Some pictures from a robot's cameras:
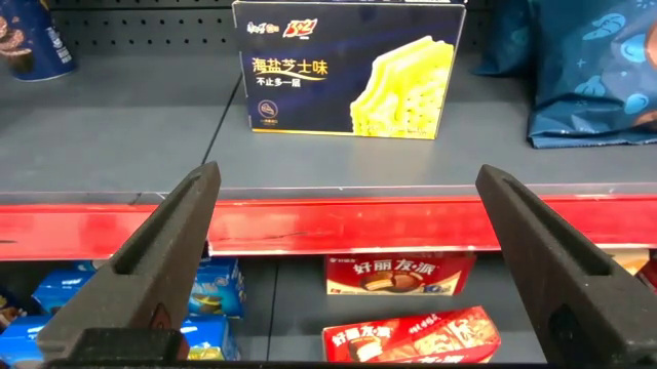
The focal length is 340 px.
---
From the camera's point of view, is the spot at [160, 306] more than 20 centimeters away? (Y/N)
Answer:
N
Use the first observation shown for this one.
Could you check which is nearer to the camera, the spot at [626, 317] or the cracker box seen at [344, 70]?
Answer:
the spot at [626, 317]
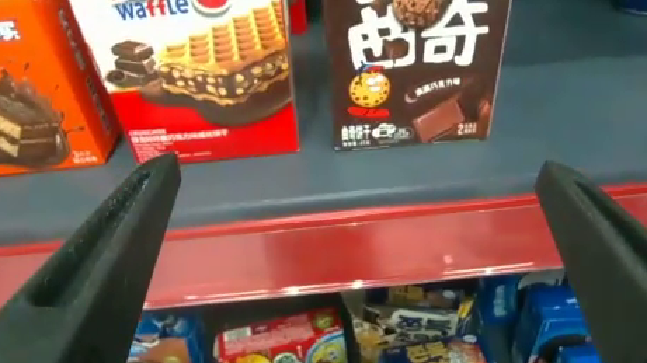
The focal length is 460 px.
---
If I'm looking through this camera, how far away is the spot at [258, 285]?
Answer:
24.0 centimeters
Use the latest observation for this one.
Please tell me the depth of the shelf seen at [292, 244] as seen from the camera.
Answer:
23.6 centimeters
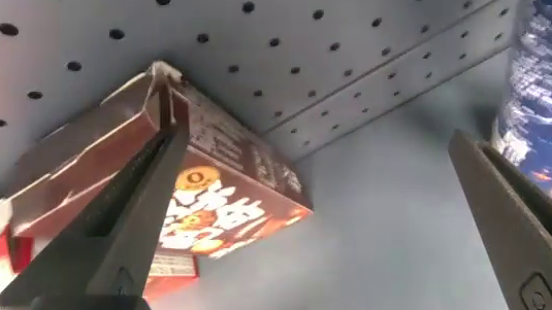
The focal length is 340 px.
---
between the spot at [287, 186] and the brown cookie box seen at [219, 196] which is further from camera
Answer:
the spot at [287, 186]
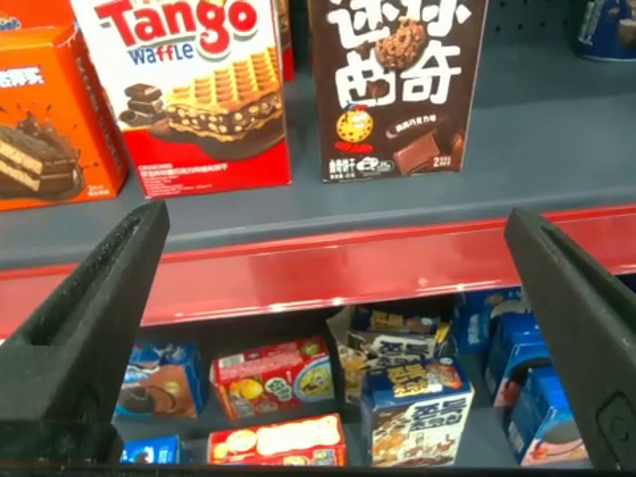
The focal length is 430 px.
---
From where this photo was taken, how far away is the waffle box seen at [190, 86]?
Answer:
24.0 centimeters
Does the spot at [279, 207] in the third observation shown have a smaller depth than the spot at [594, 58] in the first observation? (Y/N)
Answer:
Y
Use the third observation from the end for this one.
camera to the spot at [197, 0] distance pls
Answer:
21.7 centimeters
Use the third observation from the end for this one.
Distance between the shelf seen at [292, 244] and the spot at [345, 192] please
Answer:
3.9 centimeters
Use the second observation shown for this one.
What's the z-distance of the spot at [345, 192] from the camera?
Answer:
24.2 centimeters
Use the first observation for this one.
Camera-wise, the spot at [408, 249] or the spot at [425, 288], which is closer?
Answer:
the spot at [408, 249]
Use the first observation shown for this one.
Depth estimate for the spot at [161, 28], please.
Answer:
44.5 centimeters
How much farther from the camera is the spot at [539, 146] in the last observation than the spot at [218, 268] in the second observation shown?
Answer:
7.1 centimeters
